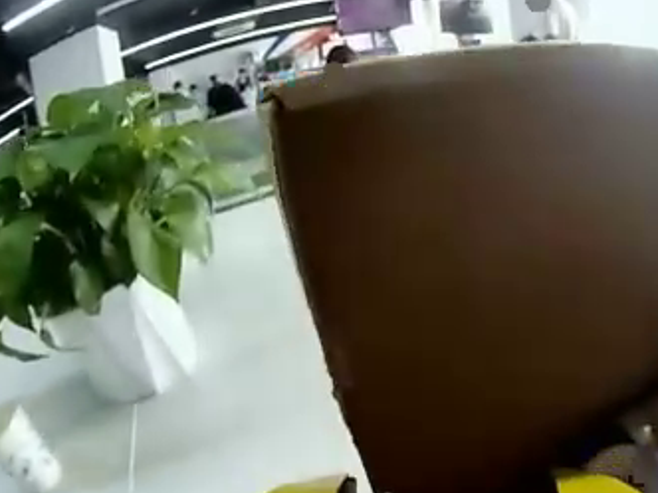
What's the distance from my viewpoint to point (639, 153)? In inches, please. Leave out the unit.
4.7
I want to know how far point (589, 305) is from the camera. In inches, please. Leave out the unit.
5.6
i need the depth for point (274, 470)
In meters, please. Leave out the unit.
0.286
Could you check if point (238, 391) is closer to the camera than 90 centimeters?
yes
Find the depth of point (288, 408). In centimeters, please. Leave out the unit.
34.3
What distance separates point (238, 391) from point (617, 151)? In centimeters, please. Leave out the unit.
36.5
